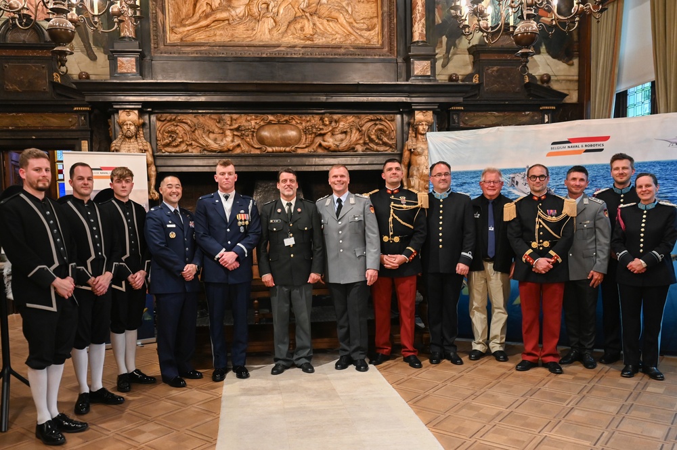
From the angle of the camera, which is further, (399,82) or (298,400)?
(399,82)

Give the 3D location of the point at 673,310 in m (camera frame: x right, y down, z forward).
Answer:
(2.80, 0.72, 4.52)

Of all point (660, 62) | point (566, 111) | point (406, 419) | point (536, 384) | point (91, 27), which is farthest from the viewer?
point (566, 111)

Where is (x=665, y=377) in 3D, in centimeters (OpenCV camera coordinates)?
(240, 112, 398)

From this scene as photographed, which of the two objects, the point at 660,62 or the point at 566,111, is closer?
the point at 660,62

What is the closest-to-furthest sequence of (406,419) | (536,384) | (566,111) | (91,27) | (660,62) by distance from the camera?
(406,419) < (536,384) < (91,27) < (660,62) < (566,111)

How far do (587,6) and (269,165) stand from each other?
3.71m

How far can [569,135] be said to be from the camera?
16.2ft

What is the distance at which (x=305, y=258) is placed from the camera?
4176 millimetres

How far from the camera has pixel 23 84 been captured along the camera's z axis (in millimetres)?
6598

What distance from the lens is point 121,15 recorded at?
4.71m

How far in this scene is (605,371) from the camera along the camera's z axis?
162 inches

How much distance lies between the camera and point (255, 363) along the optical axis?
175 inches

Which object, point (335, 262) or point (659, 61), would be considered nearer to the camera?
point (335, 262)

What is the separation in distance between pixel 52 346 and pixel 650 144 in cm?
479

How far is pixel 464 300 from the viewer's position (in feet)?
17.1

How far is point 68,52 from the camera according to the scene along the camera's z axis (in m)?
4.09

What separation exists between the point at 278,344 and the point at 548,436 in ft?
6.80

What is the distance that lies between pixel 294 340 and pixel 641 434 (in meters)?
2.70

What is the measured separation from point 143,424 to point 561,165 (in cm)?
406

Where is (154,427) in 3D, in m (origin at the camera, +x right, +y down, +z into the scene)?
(-1.09, 1.20, 3.21)

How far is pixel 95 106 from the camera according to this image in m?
6.31

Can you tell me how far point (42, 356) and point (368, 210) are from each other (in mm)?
2419
